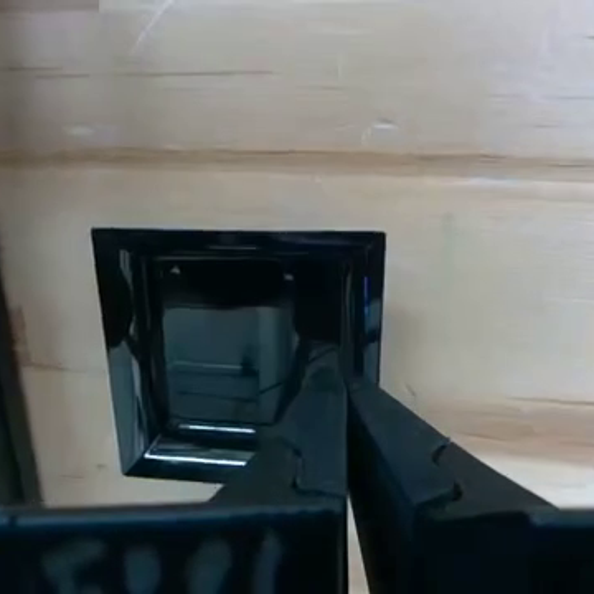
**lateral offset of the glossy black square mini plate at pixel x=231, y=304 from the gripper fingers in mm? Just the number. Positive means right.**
-26

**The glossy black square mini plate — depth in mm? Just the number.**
125

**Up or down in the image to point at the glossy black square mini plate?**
up

